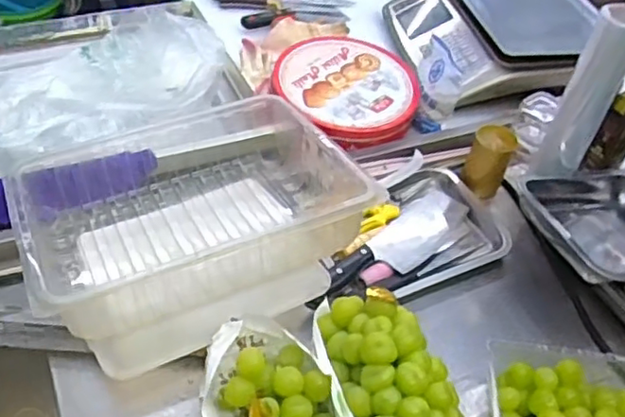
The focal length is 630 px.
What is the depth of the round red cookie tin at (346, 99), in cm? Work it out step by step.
Edge pixels: (272, 92), (421, 92)
Actual span ≈ 23.6 cm
Span in the image = 421 - 272 = 149 px
Distance = focal length × actual span / span in the image = 630 × 23.6 / 149 = 99.8 cm
